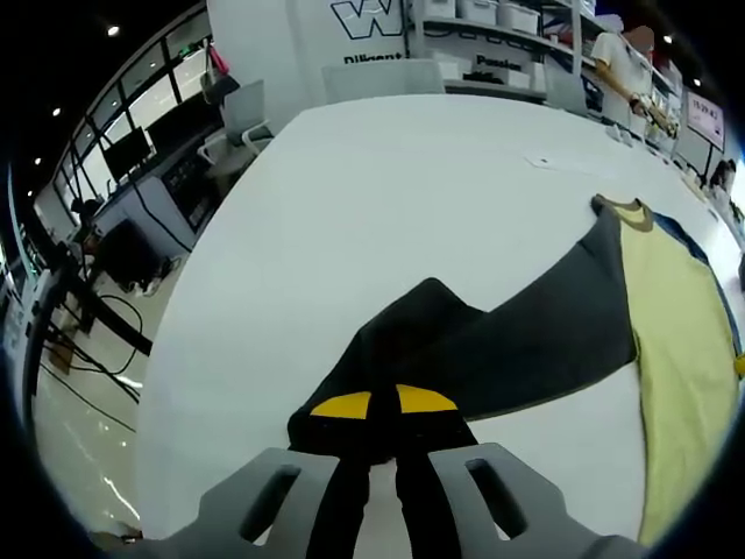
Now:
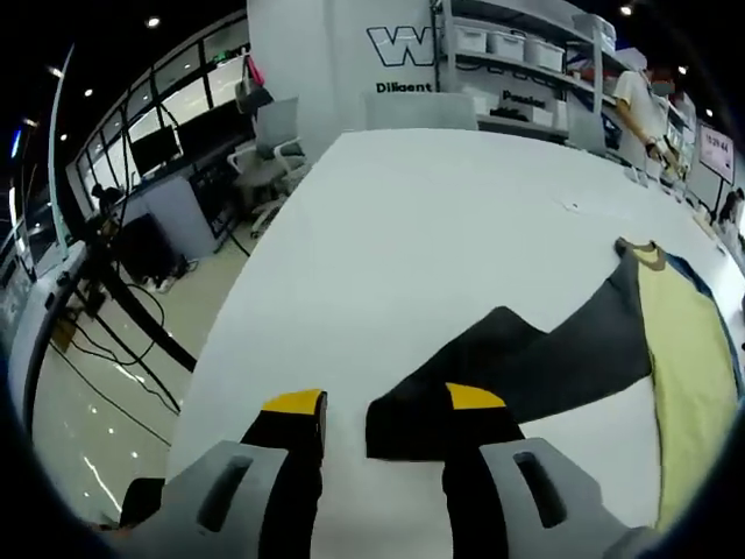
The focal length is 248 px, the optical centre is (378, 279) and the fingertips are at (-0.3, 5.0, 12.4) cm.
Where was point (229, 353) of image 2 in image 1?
[176, 359]
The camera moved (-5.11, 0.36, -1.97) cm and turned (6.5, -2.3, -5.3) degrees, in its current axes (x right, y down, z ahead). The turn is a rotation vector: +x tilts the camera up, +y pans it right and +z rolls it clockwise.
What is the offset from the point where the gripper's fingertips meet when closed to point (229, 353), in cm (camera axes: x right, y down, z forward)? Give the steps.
Match in image 1: (176, 359)
Lens distortion: too large to triangulate
Estimated depth ≈ 17.1 cm
Right of the camera ≈ -12.3 cm
Down from the camera ≈ 6.1 cm
From the fingertips = (right, down, depth) - fingertips = (-12.3, 6.1, 17.1) - (-0.3, 5.0, 12.4) = (-12.0, 1.1, 4.7) cm
If I closed now, would that point be between the fingertips? no
